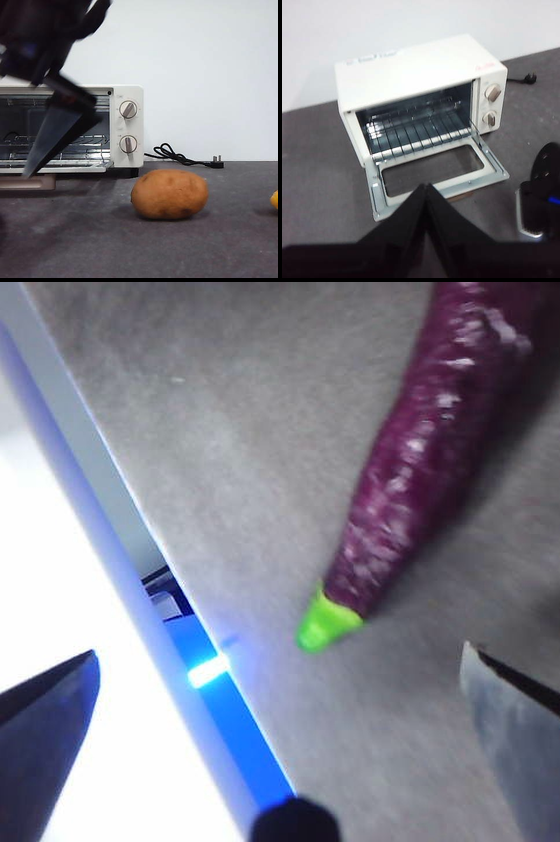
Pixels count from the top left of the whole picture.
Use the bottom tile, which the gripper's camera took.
Question: How far do I need to slide sideways to line up with the eggplant @ (x=431, y=457)?
Answer: Right: 4.4 cm.

Question: Is the eggplant @ (x=431, y=457) still farther away than 9.9 cm along the line the tool tip is pointing? Return a boolean.
Answer: False

